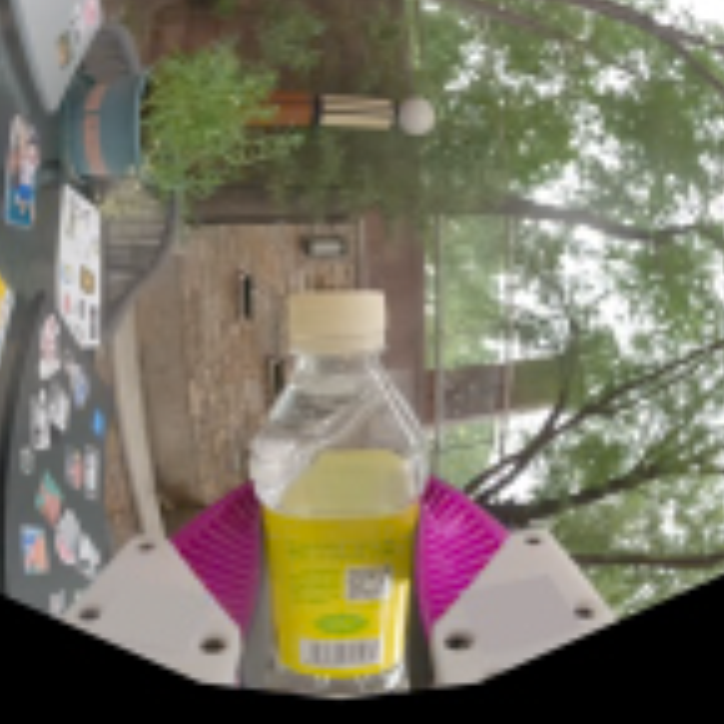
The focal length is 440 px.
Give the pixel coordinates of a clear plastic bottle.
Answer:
(337, 486)

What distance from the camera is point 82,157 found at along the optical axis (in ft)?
1.315

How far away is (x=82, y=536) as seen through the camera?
0.436 m

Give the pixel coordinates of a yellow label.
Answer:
[337,621]

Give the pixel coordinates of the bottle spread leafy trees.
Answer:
(606, 197)

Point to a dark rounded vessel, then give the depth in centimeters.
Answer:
(97, 117), 38.5 centimeters

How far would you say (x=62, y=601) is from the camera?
1.112 feet

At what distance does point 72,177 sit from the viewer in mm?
422

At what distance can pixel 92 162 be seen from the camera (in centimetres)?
40.9
